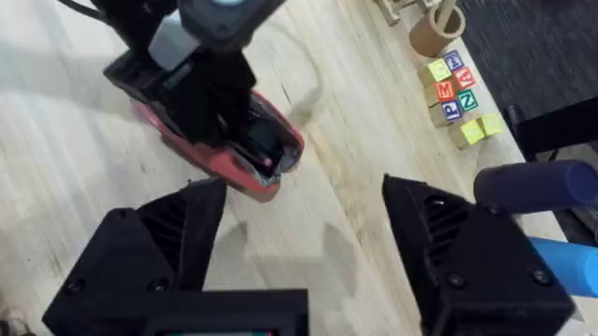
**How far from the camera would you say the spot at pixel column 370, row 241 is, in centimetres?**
I'd say 47.3 cm.

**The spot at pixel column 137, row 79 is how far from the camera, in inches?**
It's roughly 9.6 in from the lens.

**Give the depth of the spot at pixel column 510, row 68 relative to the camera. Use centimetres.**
166.5 cm or so.

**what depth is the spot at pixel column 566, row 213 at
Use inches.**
That's 62.8 in.

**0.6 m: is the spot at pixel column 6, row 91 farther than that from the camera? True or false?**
false

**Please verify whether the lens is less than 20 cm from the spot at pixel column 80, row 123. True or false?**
false

